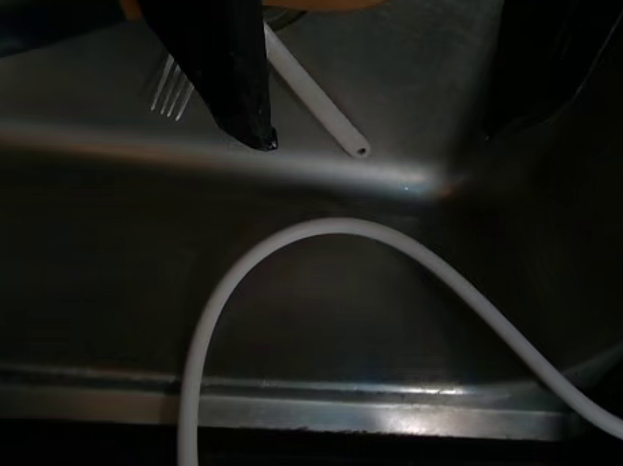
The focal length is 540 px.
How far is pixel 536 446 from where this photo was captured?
1.137 ft

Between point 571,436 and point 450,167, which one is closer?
point 571,436

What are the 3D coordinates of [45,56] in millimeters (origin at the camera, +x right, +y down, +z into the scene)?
(-180, -120, 362)

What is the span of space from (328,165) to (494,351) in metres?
0.190

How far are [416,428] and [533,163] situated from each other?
0.687 ft

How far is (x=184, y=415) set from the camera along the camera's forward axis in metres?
0.294

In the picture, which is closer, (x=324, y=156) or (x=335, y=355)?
(x=335, y=355)

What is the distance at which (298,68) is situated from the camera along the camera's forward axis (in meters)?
0.366

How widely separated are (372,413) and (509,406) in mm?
87

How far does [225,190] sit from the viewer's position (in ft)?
1.369

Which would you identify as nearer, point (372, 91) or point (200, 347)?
point (200, 347)

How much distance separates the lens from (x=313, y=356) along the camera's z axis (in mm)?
328

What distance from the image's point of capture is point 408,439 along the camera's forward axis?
334 mm

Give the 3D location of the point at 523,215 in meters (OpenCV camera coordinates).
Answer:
(0.154, -0.013, 0.389)

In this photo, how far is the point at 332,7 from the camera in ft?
1.140

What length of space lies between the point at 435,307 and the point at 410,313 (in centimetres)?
2.0

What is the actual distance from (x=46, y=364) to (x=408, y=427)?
0.685 feet

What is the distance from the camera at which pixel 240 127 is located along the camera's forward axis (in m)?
0.096

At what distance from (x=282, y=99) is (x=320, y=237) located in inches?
4.13

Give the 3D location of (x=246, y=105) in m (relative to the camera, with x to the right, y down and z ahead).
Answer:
(-0.011, -0.022, 0.091)

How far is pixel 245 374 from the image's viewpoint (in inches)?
12.36
